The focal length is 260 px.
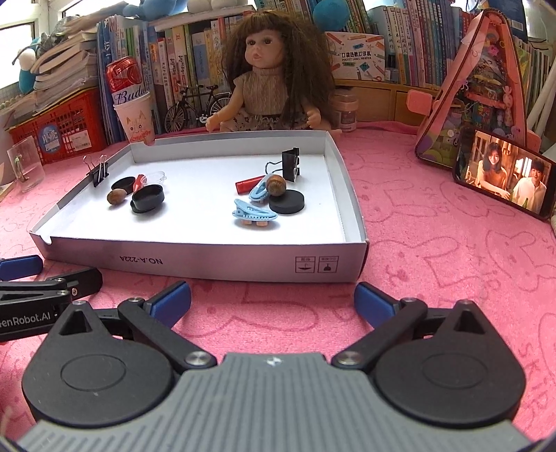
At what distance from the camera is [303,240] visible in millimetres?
203

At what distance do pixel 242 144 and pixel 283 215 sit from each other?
0.507ft

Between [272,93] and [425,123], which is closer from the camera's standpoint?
[425,123]

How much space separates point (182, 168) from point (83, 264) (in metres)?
0.188

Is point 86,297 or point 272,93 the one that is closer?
point 86,297

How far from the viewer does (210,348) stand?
0.436 feet

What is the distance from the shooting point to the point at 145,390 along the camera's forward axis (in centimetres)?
4.1

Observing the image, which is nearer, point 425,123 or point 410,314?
point 410,314

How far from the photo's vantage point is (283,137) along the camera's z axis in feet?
1.089

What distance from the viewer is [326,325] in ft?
0.468

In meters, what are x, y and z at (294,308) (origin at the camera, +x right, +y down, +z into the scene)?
(0.012, 0.054, 0.154)

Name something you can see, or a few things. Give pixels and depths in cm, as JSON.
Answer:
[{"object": "black disc", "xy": [287, 204], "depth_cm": 23.2}]

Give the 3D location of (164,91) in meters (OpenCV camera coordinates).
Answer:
(-0.235, -0.275, 0.465)

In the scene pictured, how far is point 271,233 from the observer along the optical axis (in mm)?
212

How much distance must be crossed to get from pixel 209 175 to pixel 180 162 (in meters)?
0.074

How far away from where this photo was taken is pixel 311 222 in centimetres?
22.2

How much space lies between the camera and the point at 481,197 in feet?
0.808

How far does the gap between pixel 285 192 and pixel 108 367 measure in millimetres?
217
